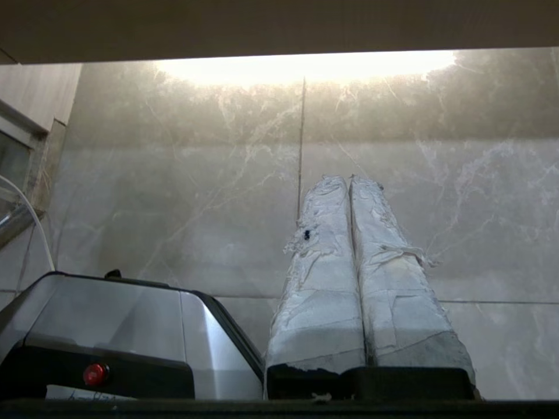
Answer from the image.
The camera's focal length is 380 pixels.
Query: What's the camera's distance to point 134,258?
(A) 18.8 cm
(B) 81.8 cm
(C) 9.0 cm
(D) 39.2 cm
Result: B
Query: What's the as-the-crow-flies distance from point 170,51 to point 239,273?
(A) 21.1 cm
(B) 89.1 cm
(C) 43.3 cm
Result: C
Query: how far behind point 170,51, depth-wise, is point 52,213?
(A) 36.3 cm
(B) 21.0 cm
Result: B
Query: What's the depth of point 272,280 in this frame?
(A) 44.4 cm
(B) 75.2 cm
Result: B
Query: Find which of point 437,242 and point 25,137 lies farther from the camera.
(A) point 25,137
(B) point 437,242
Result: A
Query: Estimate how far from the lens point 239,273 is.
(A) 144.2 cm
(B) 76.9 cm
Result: B
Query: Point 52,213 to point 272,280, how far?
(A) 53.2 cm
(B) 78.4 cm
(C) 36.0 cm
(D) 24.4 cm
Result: A
